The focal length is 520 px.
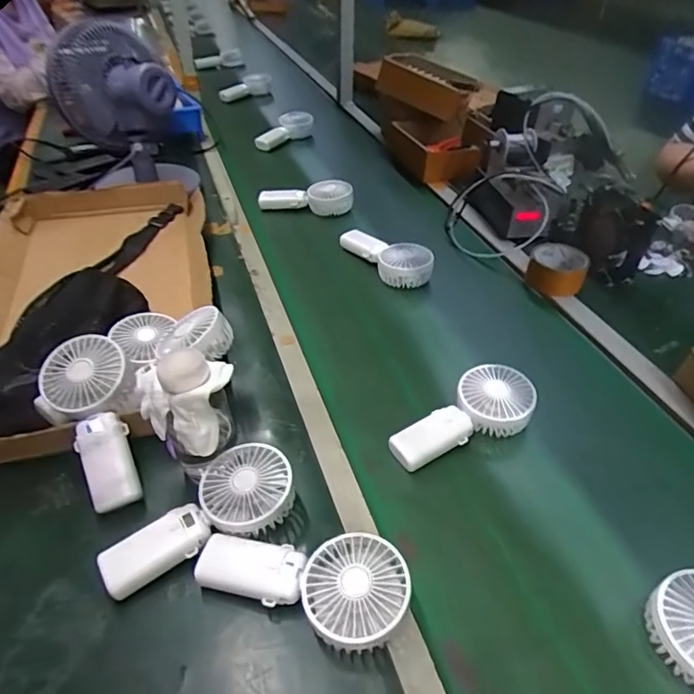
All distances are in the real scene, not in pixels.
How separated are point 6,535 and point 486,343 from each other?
696 mm

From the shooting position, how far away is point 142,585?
0.452 metres

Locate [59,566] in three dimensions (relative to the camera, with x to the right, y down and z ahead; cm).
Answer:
(-26.0, 19.9, 46.8)

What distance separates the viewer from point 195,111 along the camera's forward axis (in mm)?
1191

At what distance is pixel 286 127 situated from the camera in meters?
1.247

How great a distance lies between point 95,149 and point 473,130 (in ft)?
2.720

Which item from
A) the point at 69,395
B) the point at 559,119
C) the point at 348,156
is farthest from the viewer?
the point at 348,156

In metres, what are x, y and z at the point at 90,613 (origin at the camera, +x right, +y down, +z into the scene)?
(-0.218, 0.227, 0.441)

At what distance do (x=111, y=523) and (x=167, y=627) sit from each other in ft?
0.384

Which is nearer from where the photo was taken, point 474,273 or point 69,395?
point 69,395

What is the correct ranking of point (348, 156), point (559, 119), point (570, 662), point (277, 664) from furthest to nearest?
1. point (348, 156)
2. point (559, 119)
3. point (570, 662)
4. point (277, 664)

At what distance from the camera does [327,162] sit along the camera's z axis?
54.44 inches

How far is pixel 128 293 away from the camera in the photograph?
0.726m

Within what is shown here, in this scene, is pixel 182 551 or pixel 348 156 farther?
pixel 348 156

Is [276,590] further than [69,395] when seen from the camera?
No

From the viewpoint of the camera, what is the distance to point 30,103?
1239 millimetres

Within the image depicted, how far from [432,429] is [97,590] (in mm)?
357

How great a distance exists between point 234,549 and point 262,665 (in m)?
0.095

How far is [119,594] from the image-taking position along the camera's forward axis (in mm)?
446

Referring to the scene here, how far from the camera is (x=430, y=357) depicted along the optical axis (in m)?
0.897

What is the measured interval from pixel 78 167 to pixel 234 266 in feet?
1.718

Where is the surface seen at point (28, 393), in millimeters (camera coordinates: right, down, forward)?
(-349, 51, 567)

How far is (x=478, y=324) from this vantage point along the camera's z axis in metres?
0.893
